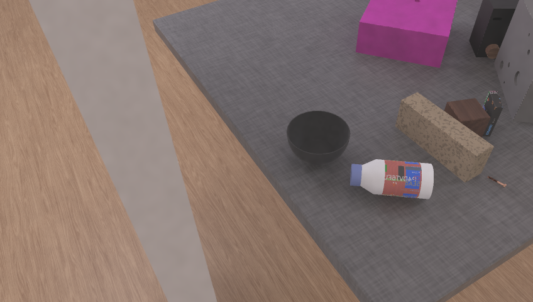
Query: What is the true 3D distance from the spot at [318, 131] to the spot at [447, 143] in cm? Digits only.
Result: 19
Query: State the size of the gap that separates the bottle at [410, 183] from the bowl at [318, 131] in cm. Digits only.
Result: 2
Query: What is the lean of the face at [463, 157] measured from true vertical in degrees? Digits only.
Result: 0
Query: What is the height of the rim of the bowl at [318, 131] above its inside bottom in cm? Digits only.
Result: 4
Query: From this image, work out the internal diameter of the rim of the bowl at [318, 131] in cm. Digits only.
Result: 9
